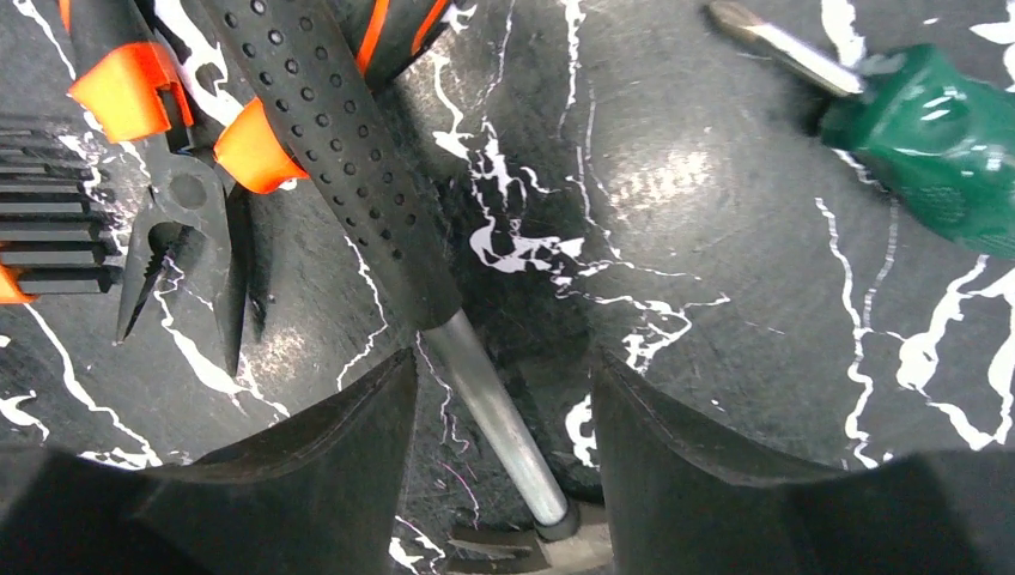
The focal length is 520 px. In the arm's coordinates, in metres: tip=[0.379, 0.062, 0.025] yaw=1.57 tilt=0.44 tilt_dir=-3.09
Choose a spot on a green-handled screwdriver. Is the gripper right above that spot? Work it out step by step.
Green-handled screwdriver: pixel (921, 120)
Going straight down, the gripper lands at: (481, 354)
Error right in the image ≈ 0.095 m
Error up in the image ≈ 0.066 m
Image right, in the arm's axes = (cos(yaw), sin(yaw)) = (cos(1.57), sin(1.57)) = (0.001, 1.000)
Image up, in the arm's axes = (-sin(yaw), cos(yaw)) = (-1.000, 0.001)
Move = error right × image right + error up × image up = 0.095 × (0.001, 1.000) + 0.066 × (-1.000, 0.001) = (-0.066, 0.095) m
Target = tip + move = (0.379, 0.062) + (-0.066, 0.095) = (0.313, 0.157) m
Length of the move = √((-0.066)² + 0.095²) = 0.116 m
Lined up (within 0.02 m)? 0.116 ≥ 0.02, so no
